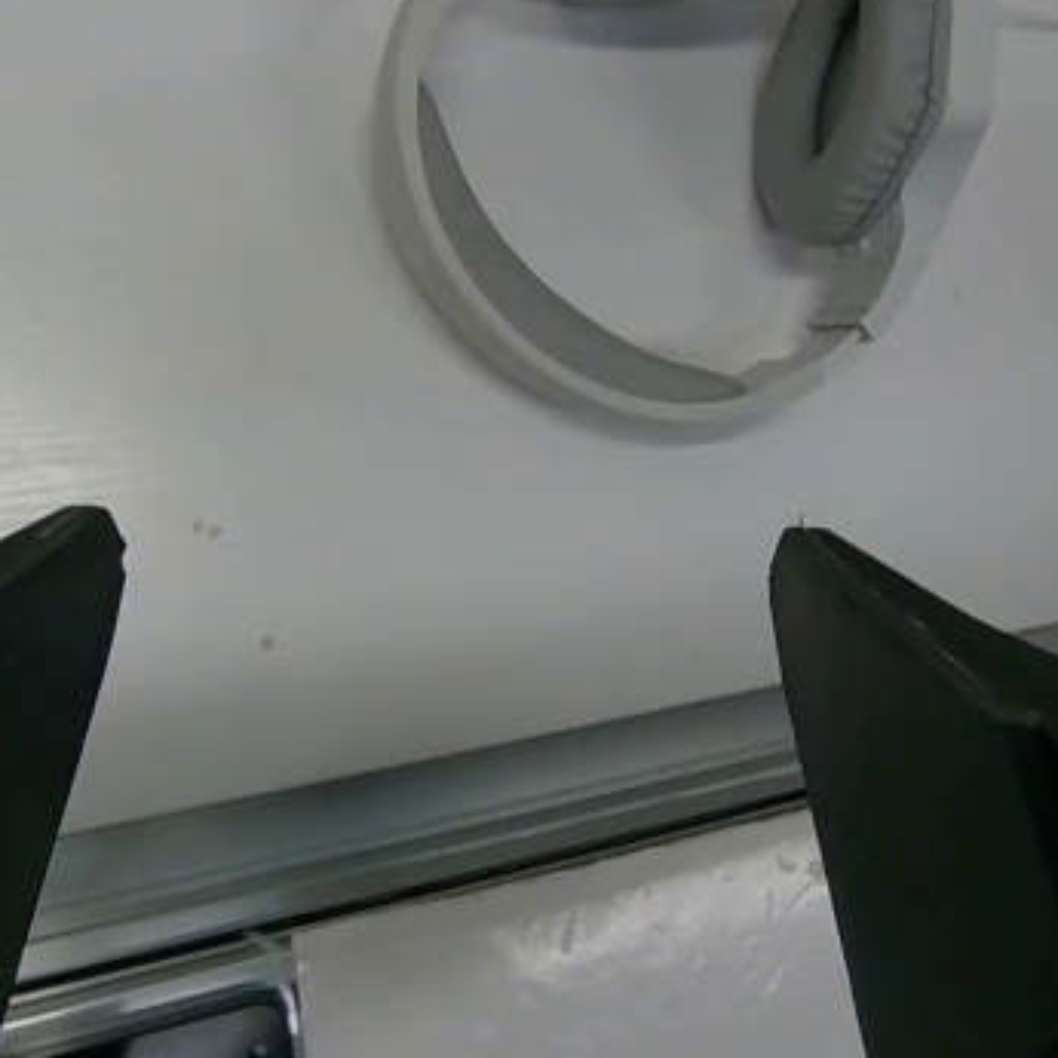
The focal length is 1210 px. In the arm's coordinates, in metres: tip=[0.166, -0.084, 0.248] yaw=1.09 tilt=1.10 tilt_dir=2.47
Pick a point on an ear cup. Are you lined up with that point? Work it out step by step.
Ear cup: at (851, 90)
Going straight down, the gripper lands at: (206, 592)
Offset right in the image: about 0.200 m
Offset up in the image: about 0.171 m
Image right, in the arm's axes = (cos(yaw), sin(yaw)) = (cos(1.09), sin(1.09)) = (0.462, 0.887)
Image up, in the arm's axes = (-sin(yaw), cos(yaw)) = (-0.887, 0.462)
Move = offset right * image right + offset up * image up = 0.200 * (0.462, 0.887) + 0.171 * (-0.887, 0.462) = (-0.059, 0.256) m
Goal = tip + move = (0.166, -0.084) + (-0.059, 0.256) = (0.107, 0.172) m
Distance to move = sqrt((-0.059)^2 + 0.256^2) = 0.263 m
Lined up (within 0.02 m)? 0.263 >= 0.02, so no
